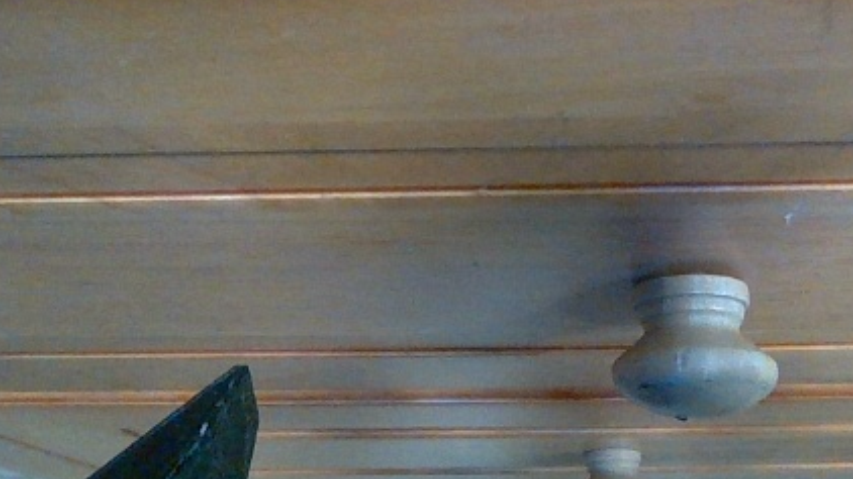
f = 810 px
Q: to point at the round knob @ 696,350 how must the gripper move in left right and up down
A: Right: 1.7 cm, up: 0.1 cm
Q: What forward advance puts the fingertips level with the round knob @ 696,350?
A: 0.6 cm
